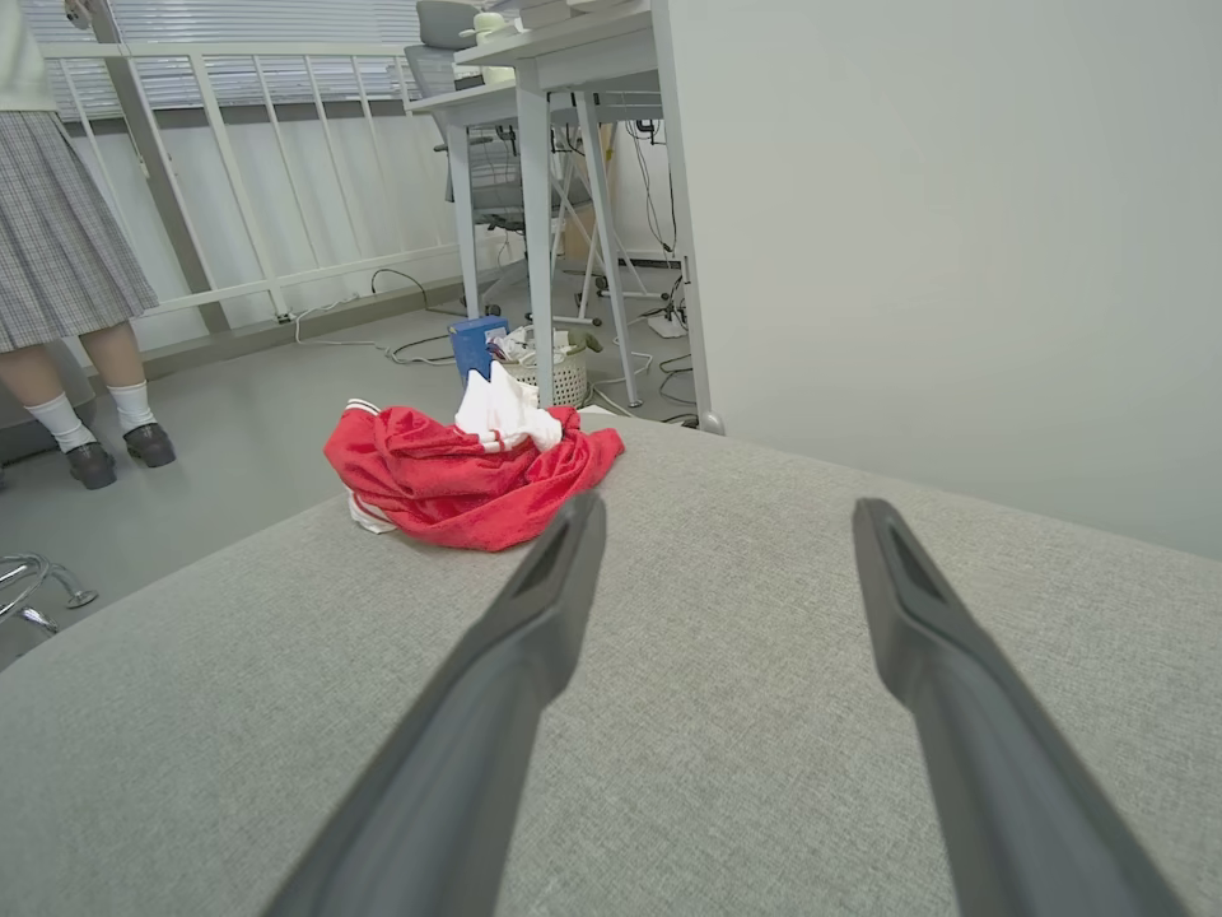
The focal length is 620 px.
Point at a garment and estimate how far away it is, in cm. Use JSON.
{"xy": [472, 498], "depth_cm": 39.4}
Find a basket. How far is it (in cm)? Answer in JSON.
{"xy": [574, 371], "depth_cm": 161.1}
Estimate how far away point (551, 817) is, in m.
0.22
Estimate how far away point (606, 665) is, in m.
0.28
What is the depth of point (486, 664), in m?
0.07
